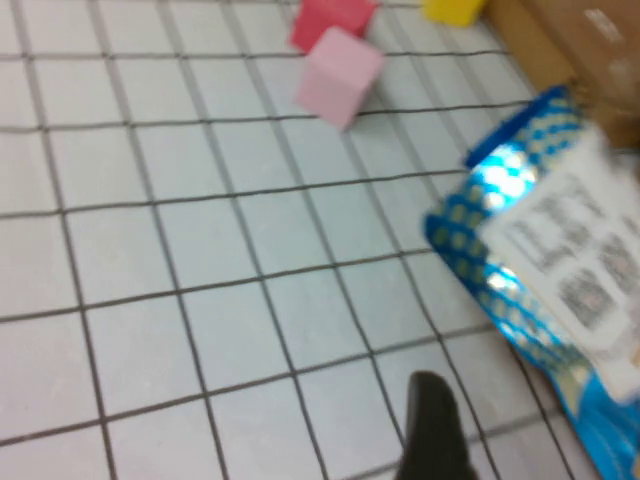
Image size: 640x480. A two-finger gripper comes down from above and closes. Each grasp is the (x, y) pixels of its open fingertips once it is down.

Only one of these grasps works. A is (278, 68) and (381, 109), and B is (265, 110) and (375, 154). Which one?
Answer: A

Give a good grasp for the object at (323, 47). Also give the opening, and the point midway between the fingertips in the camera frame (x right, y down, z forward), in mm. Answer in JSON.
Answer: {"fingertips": [[287, 65], [375, 116]], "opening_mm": 59, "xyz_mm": [8, -96, 357]}

